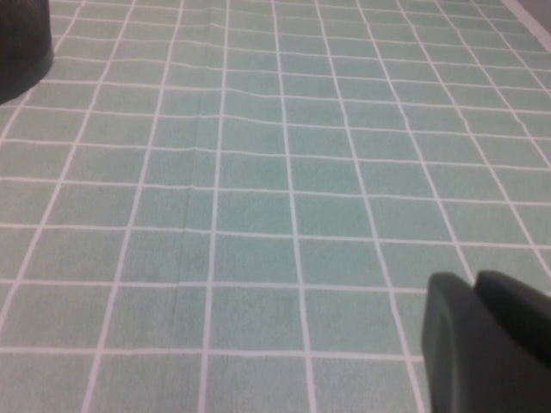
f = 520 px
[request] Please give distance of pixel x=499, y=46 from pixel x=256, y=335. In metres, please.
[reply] 0.451 m
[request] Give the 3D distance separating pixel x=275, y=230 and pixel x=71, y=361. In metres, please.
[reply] 0.134 m
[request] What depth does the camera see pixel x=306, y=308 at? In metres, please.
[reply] 0.274 m
